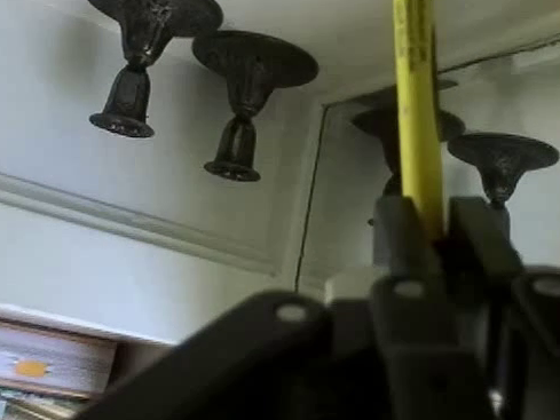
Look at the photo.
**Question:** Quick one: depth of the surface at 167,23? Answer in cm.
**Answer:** About 52.8 centimetres.

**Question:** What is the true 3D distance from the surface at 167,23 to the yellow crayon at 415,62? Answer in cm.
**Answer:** About 38.0 centimetres.

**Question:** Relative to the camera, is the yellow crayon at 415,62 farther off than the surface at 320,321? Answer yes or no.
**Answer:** Yes.

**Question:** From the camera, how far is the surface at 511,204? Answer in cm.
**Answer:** About 74.9 centimetres.

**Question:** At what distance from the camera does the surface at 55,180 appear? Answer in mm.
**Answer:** About 553 millimetres.

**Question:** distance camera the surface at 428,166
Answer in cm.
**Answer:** About 16.8 centimetres.

